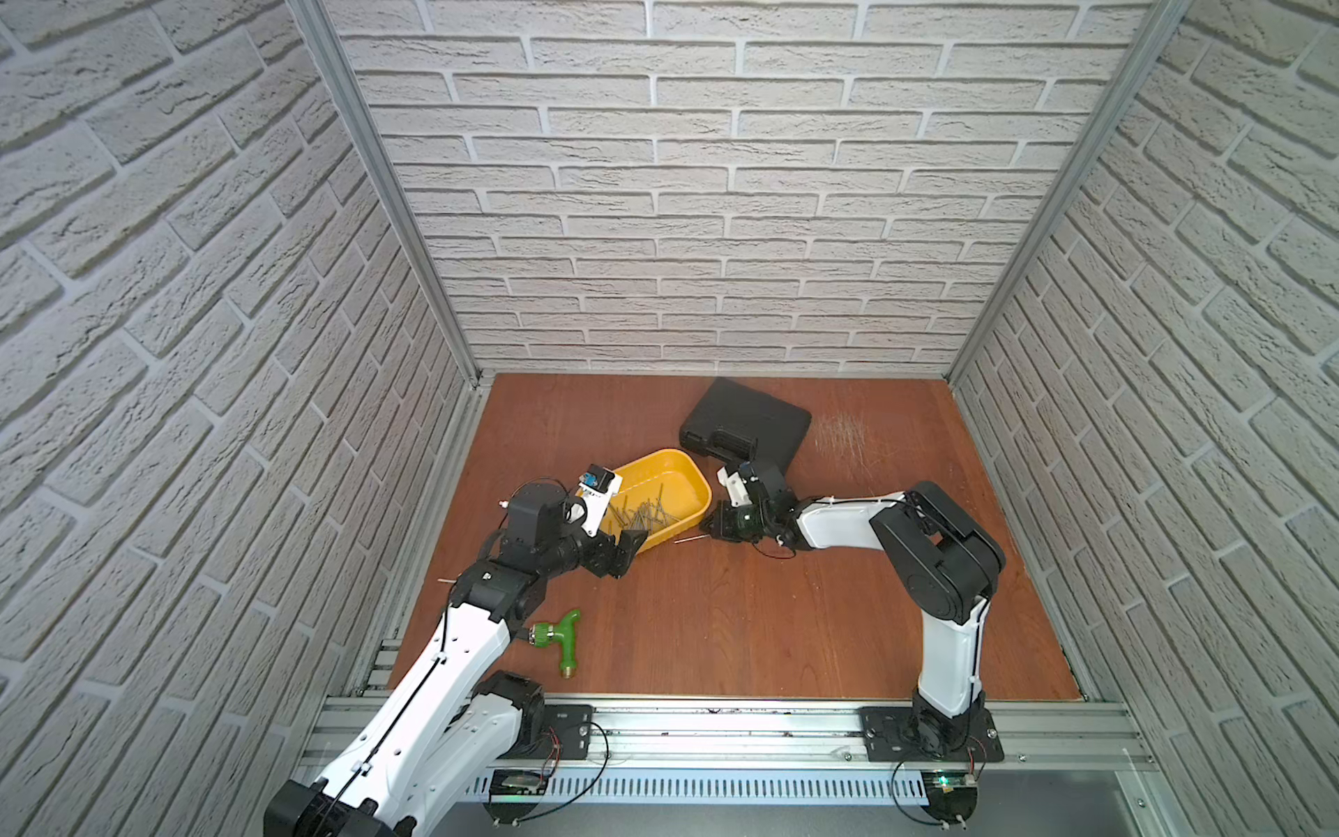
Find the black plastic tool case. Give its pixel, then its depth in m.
(734, 423), 1.086 m
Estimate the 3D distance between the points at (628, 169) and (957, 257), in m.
0.676
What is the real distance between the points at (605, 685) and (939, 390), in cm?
99.1
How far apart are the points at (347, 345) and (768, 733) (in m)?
0.896
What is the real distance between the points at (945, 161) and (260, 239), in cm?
104.3
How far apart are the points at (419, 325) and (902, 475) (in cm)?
104.8
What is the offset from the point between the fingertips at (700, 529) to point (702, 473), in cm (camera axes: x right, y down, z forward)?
0.4, -10.8, 0.6
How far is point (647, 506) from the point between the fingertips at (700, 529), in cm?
11.4
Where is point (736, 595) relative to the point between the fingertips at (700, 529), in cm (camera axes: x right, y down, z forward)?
6.3, 10.3, -6.9
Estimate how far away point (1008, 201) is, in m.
0.936
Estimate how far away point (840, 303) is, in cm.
112.0
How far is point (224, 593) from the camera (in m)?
0.598
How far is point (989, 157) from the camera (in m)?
0.876
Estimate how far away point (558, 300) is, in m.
1.103
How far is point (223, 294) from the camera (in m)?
0.587
